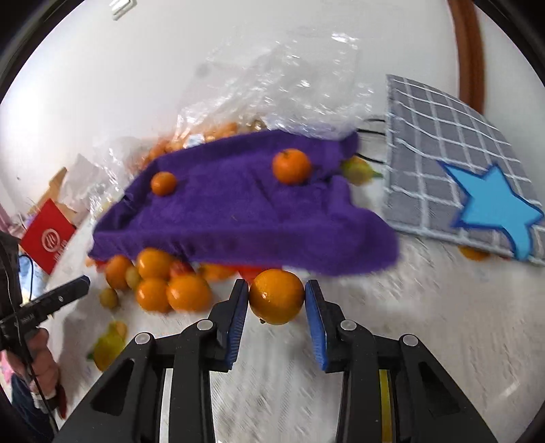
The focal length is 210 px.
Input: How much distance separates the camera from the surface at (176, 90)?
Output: 39.6 cm
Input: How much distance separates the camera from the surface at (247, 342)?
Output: 13.4 cm
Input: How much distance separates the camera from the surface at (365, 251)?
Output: 14.5 cm
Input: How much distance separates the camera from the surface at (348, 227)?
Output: 13.9 cm
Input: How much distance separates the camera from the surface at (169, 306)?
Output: 16.0 cm
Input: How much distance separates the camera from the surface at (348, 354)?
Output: 6.4 cm
